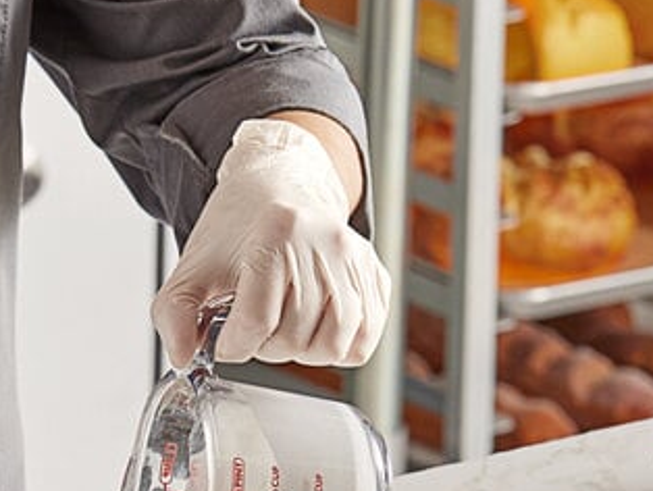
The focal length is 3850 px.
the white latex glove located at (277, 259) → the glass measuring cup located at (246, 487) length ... 0.16 metres
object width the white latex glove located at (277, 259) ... 0.10 metres
